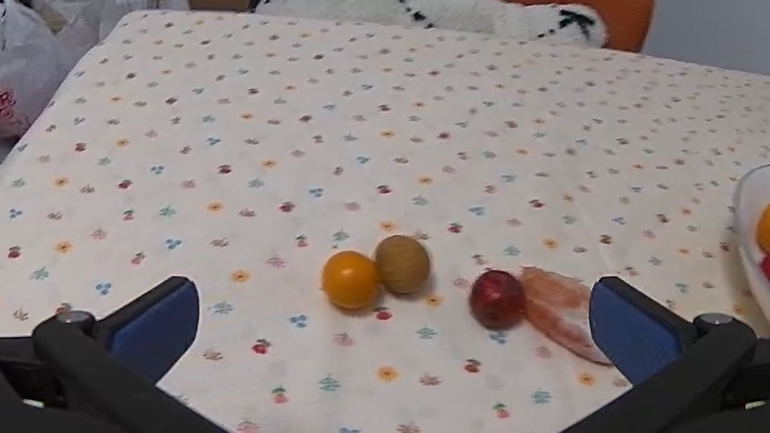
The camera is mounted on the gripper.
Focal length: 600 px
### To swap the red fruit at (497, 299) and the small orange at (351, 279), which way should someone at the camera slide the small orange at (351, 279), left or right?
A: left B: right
B

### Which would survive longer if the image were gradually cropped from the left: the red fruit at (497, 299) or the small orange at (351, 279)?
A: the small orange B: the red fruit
B

